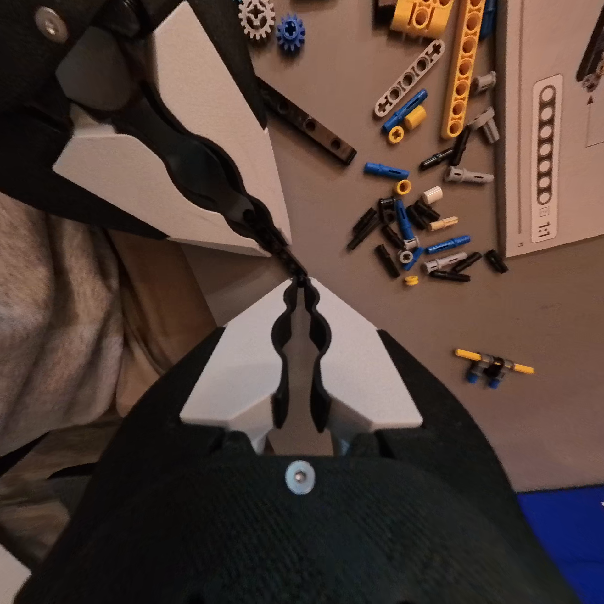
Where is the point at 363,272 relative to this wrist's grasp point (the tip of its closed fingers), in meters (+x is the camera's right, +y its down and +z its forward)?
(0.041, -0.005, 0.014)

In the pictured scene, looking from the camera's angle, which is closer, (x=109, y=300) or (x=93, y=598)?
(x=93, y=598)

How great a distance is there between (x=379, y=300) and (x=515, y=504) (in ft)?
0.425

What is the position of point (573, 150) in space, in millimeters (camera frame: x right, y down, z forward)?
(140, -78, 131)

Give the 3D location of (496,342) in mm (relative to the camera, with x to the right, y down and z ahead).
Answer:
(136, 29, 177)

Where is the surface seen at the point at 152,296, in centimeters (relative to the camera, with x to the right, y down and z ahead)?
(-11.9, -0.4, 20.2)

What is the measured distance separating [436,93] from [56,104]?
159 mm

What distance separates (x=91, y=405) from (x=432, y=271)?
1.040ft

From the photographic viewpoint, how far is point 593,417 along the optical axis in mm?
193

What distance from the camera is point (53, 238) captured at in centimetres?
15.2

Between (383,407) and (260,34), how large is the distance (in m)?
0.170

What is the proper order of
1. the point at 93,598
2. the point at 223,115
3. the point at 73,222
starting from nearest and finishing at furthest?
the point at 93,598 < the point at 223,115 < the point at 73,222

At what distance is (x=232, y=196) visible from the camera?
15.4cm

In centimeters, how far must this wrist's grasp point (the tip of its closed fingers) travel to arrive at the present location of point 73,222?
14.5

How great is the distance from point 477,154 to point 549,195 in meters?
0.045

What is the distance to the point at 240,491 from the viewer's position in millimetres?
48

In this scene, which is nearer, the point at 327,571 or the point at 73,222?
the point at 327,571

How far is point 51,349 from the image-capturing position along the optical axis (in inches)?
6.74

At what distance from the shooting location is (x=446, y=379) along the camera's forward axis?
7.50 inches

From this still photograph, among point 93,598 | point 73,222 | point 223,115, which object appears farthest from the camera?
point 73,222

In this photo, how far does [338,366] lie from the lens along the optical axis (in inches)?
3.11

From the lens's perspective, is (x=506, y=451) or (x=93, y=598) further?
(x=506, y=451)

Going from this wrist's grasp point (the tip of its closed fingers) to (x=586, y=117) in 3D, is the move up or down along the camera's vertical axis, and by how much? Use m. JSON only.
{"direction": "up", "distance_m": 0.077}

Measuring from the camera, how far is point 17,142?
0.071m

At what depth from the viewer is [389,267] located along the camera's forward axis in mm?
160

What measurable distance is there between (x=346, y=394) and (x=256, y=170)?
100 millimetres

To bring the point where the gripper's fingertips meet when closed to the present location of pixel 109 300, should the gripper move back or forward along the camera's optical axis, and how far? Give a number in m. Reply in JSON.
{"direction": "forward", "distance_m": 0.022}
